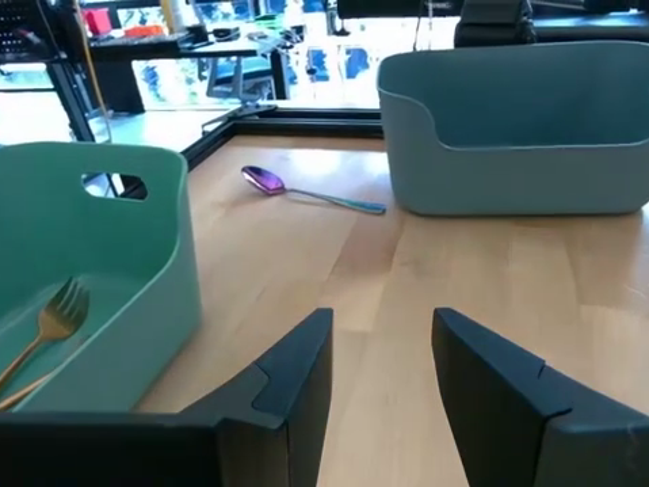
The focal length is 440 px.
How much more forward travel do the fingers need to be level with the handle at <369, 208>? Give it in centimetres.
33.6
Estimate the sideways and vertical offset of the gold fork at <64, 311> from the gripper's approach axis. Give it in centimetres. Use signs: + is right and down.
(-21.7, 9.8)
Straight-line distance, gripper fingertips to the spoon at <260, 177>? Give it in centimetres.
41.5
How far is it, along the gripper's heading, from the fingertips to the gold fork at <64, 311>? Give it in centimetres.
19.1
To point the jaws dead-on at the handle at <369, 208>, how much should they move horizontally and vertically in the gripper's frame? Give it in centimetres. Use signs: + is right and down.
(1.7, 5.8)
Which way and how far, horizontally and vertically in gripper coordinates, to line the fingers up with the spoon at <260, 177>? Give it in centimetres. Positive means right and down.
(-10.3, 3.8)
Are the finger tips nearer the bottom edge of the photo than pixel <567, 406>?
no
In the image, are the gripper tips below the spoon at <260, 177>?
yes
